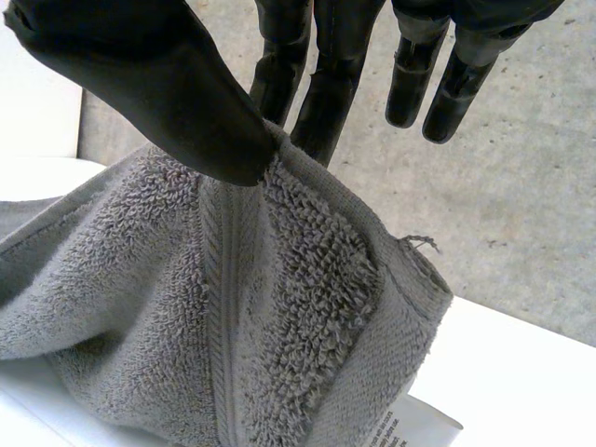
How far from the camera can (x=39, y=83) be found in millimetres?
831

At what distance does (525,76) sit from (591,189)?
0.19m

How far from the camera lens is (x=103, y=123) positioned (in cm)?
91.8

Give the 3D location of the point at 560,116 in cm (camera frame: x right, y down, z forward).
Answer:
(39.4, -15.4, 53.9)

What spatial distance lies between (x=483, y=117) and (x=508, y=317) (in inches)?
12.87

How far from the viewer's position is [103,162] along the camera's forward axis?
93.4 centimetres

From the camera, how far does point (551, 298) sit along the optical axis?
0.58m

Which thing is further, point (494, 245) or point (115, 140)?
point (115, 140)

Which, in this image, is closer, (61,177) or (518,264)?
(518,264)

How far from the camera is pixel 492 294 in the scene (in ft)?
2.00

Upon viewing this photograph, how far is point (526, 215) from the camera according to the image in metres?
0.57

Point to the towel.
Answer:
[280, 308]

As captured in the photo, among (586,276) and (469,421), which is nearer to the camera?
(469,421)

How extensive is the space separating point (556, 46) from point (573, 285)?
14.16 inches

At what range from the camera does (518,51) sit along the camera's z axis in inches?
21.61

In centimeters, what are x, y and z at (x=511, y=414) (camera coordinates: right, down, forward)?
(24.7, 22.1, 41.3)

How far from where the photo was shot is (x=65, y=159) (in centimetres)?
90.1

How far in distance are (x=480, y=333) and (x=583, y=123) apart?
0.34 metres
